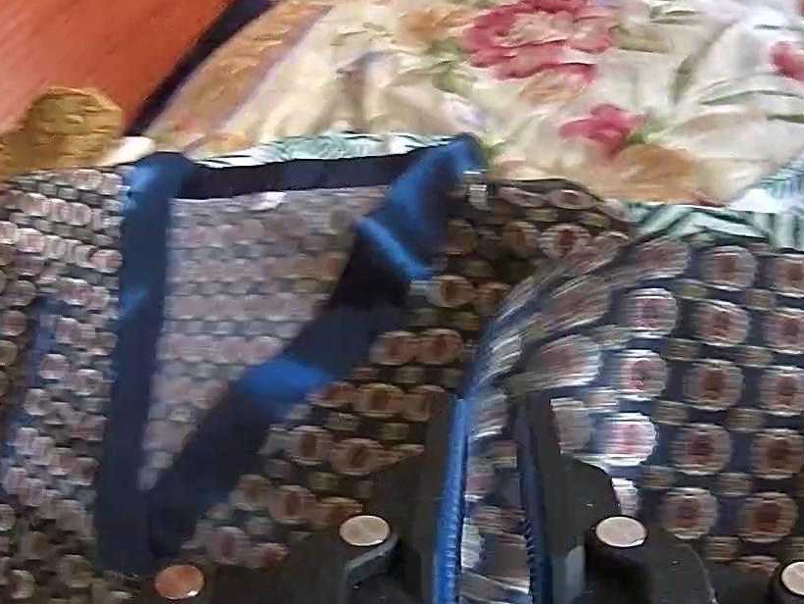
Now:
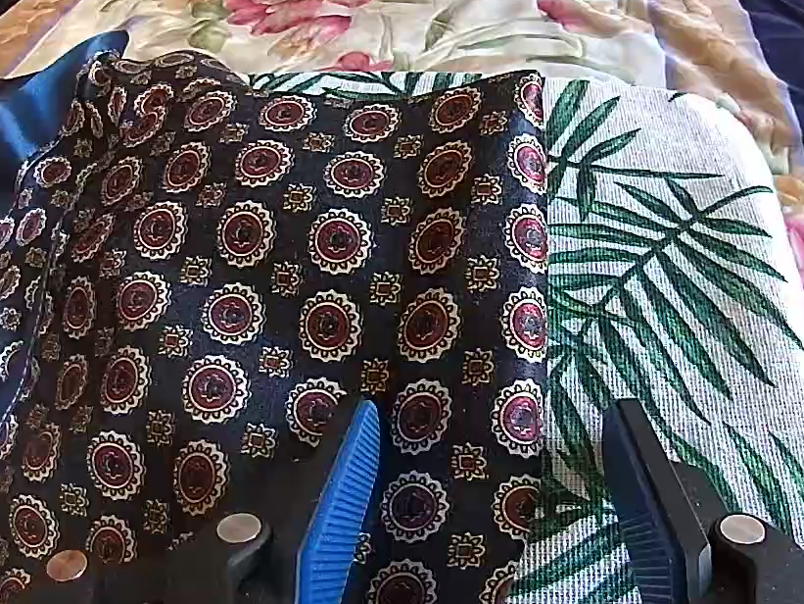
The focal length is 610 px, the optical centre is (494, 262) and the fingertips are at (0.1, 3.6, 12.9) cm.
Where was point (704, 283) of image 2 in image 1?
out of view
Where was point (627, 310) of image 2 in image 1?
out of view
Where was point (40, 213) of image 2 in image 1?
[451, 334]
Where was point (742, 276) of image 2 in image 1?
out of view
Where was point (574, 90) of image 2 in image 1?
out of view
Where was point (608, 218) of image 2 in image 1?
out of view
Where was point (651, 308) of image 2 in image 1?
out of view
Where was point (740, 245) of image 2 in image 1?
out of view
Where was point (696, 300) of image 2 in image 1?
out of view
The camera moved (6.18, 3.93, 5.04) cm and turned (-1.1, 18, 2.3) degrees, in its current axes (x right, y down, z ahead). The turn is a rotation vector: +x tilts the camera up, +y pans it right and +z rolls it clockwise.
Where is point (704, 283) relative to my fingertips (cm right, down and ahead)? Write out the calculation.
Match in image 1: out of view, so can't triangulate
Estimated depth: about 14.3 cm
Right of the camera: about 5.1 cm
Down from the camera: about 0.5 cm
From the fingertips = (right, down, depth) - fingertips = (5.1, 0.5, 14.3) - (0.1, 3.6, 12.9) = (5.0, -3.1, 1.4) cm
Between the fingers? no
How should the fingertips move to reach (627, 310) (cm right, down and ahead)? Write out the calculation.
Match in image 1: out of view, so can't triangulate
Estimated depth: about 13.9 cm
Right of the camera = (x - centre x) * depth / focal length = (627 - 494) * 13.9 / 610 = 3.0 cm
Down from the camera = (y - centre y) * depth / focal length = (310 - 262) * 13.9 / 610 = 1.1 cm
From the fingertips = (right, down, depth) - fingertips = (3.0, 1.1, 13.9) - (0.1, 3.6, 12.9) = (2.9, -2.5, 1.0) cm
Between the fingers? no
